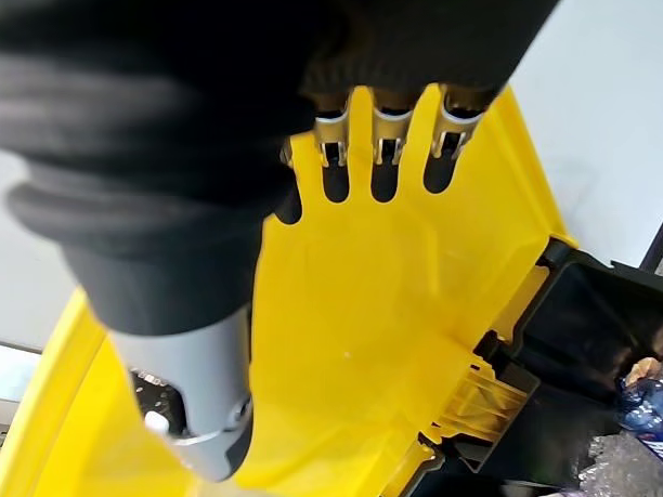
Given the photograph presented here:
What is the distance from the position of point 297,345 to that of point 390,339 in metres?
0.097

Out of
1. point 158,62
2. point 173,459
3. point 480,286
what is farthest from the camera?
point 480,286

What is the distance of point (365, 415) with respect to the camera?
0.996ft

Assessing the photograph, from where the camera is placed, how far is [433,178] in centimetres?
15.7

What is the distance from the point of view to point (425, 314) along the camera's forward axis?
30.9cm

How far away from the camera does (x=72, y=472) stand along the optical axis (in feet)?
0.347

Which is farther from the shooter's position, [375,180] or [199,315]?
[375,180]

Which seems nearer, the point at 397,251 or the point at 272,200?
the point at 272,200

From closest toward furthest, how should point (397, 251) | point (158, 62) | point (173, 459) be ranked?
1. point (158, 62)
2. point (173, 459)
3. point (397, 251)

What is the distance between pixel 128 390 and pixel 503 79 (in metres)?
0.188

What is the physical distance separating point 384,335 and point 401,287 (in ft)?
0.144

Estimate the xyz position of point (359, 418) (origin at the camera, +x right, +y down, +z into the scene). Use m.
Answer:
(0.025, 0.153, 0.299)

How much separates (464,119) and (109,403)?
151 mm

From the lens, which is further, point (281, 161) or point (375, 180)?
point (375, 180)

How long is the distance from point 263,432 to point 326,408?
6.5 cm

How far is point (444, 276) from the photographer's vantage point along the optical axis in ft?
0.997

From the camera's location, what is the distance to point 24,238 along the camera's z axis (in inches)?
5.75

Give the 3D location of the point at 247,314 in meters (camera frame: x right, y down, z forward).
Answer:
(-0.020, 0.015, 0.078)

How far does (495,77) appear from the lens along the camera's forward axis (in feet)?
0.247

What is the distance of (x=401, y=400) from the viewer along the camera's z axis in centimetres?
32.3

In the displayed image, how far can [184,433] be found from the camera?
7.9cm

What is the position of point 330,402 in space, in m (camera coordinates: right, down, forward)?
(0.000, 0.126, 0.272)

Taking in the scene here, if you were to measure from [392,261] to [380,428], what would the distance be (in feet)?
0.560
